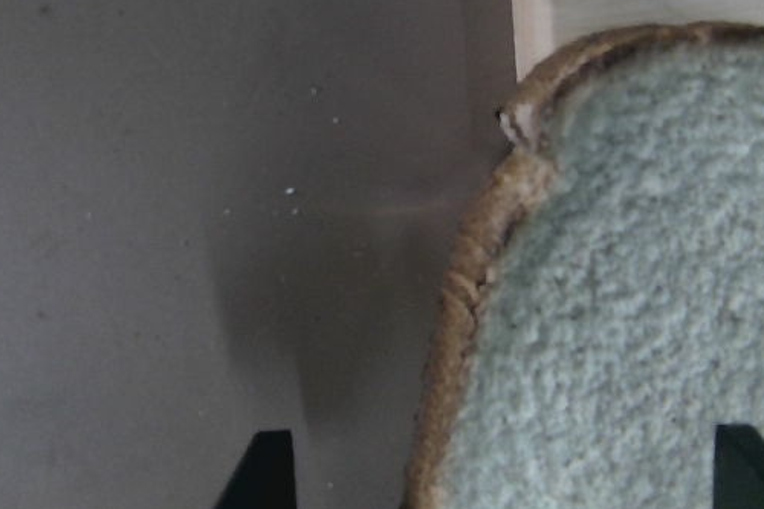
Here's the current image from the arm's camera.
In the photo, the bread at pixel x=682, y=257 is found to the right of the gripper.
